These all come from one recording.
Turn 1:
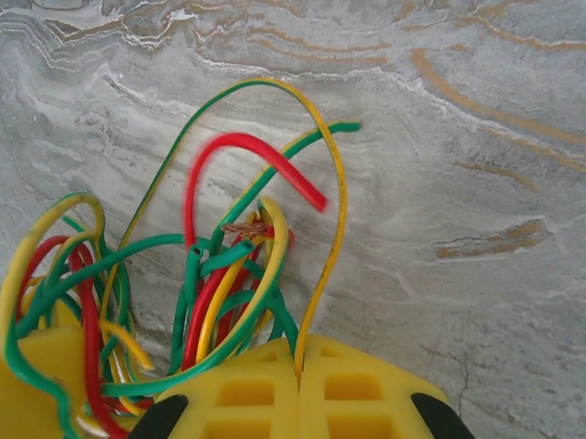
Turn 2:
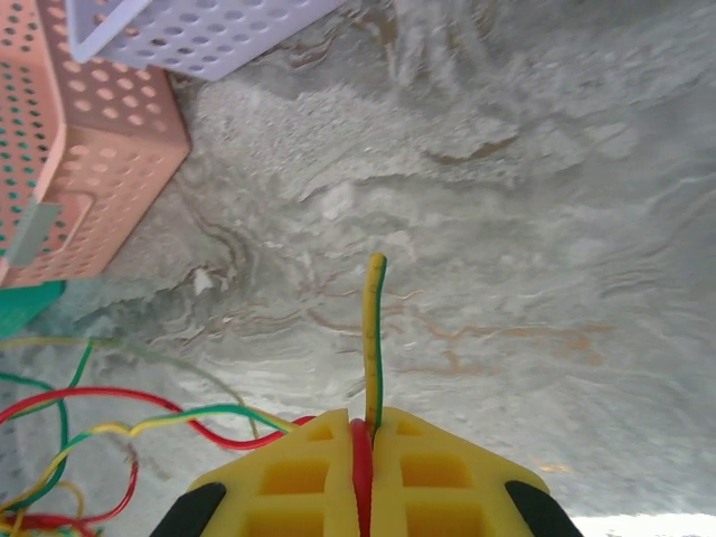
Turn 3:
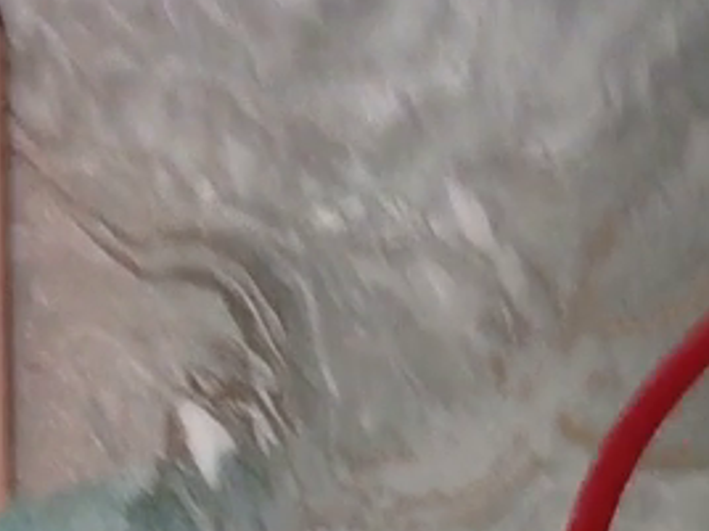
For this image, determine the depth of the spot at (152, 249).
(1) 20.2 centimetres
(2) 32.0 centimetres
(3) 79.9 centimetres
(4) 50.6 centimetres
1
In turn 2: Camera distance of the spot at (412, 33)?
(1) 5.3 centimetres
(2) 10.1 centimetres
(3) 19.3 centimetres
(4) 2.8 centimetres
3
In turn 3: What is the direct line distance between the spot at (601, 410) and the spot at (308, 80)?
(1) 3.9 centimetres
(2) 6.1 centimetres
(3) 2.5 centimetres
2
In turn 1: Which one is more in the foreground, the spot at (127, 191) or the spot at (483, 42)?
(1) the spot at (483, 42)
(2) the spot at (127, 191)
1
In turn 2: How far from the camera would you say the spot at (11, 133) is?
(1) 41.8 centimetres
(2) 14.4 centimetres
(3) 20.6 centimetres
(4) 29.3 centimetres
1
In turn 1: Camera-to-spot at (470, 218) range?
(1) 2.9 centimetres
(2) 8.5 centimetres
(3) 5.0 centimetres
2
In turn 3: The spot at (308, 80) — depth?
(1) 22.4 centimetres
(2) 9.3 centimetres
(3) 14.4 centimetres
3
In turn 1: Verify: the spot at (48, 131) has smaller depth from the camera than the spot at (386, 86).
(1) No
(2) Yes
1
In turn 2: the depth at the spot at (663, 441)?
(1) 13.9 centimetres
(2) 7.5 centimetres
1
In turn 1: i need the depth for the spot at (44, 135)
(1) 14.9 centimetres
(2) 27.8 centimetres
1
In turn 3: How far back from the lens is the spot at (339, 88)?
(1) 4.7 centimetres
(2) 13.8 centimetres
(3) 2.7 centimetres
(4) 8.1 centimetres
2
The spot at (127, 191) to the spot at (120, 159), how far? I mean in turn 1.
1.2 centimetres
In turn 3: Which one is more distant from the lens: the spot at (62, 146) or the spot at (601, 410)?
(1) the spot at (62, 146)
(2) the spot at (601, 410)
1
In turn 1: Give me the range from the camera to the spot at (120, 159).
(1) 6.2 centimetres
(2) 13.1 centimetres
2
